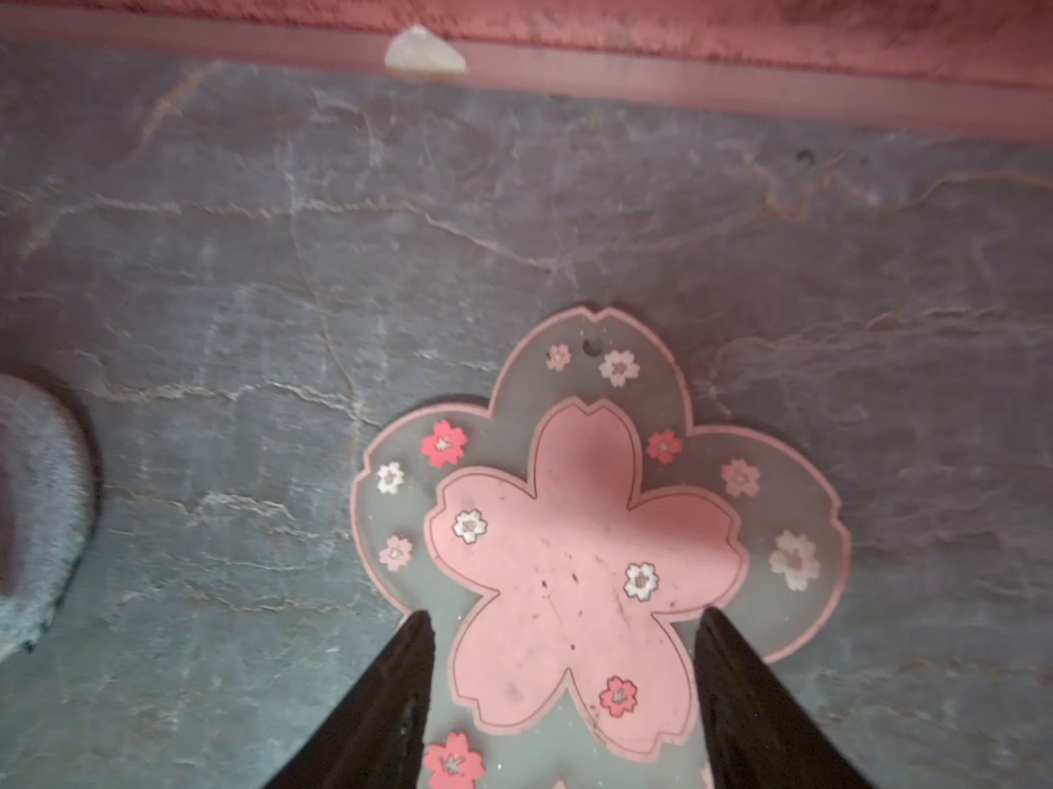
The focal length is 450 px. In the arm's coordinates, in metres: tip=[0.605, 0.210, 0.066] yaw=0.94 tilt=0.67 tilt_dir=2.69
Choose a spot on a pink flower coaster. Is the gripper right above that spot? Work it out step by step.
Pink flower coaster: at (583, 563)
Spot straight below the gripper: (579, 593)
Error right in the picture ~ 0.001 m
Error up in the picture ~ 0.008 m
Picture right, in the arm's axes = (cos(yaw), sin(yaw)) = (cos(0.94), sin(0.94)) = (0.590, 0.808)
Picture up, in the arm's axes = (-sin(yaw), cos(yaw)) = (-0.808, 0.590)
Move = error right * picture right + error up * picture up = 0.001 * (0.590, 0.808) + 0.008 * (-0.808, 0.590) = (-0.006, 0.006) m
Target = tip + move = (0.605, 0.210) + (-0.006, 0.006) = (0.599, 0.216) m
Distance to move = sqrt((-0.006)**2 + 0.006**2) = 0.008 m
Lined up (within 0.02 m)? 0.008 < 0.02, so yes
